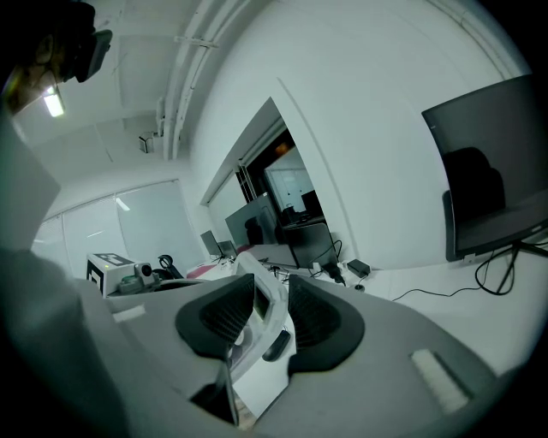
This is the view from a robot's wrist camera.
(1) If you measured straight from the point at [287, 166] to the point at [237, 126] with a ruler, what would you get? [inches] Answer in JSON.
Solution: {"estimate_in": 20.1}
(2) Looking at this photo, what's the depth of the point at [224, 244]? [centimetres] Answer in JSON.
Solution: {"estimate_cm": 156.9}
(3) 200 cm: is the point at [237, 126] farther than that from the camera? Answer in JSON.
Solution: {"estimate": false}
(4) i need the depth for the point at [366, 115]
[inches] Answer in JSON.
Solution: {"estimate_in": 14.2}
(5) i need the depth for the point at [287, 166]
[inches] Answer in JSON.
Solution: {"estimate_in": 37.9}
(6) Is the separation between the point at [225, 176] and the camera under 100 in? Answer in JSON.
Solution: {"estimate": true}
